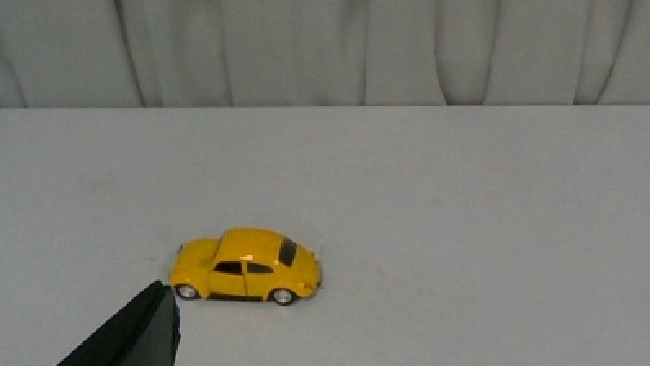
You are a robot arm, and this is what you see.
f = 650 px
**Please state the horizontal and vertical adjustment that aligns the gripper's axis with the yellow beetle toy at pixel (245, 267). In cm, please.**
You'd move 8.0 cm left and 20.7 cm down.

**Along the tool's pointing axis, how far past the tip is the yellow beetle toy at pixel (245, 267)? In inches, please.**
About 9.5 in.

